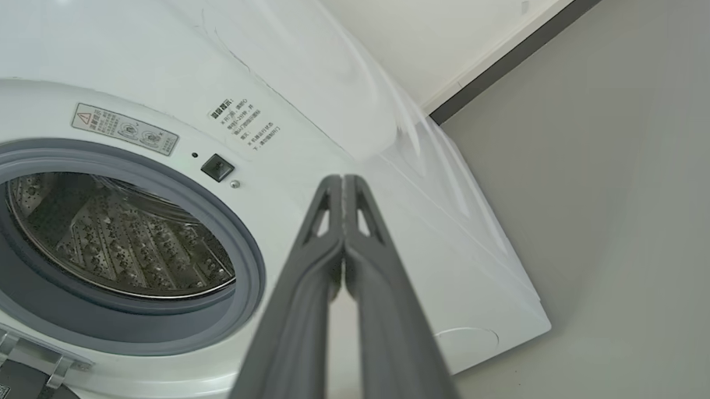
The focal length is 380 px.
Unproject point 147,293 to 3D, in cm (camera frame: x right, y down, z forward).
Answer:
(-33.1, 15.0, 61.0)

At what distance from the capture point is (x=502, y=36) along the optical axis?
87.0 centimetres

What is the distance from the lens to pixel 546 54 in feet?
2.84

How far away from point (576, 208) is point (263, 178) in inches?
20.19

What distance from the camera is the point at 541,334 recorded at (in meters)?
0.56

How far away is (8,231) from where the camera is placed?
457mm

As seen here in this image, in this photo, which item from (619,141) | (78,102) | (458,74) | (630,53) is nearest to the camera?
(78,102)

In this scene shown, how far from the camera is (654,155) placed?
0.57 m

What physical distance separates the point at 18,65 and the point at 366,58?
552 mm

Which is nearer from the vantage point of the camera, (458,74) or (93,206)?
(93,206)

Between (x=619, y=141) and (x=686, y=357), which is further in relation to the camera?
(x=619, y=141)

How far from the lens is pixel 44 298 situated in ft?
1.61

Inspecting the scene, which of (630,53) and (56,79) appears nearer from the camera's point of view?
(56,79)

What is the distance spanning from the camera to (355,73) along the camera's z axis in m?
0.55

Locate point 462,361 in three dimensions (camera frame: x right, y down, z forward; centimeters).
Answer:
(15.1, 22.7, 56.6)

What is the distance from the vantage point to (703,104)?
0.56m

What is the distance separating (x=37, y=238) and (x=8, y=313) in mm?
100

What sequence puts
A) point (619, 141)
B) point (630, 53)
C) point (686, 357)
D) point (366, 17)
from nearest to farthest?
point (686, 357)
point (619, 141)
point (630, 53)
point (366, 17)

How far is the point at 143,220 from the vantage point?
31.57 inches

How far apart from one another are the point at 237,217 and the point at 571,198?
0.53m

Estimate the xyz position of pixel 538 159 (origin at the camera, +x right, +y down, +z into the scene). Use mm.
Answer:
(344, -76, 727)

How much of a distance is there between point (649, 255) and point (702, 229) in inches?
2.62

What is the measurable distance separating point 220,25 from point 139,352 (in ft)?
1.54
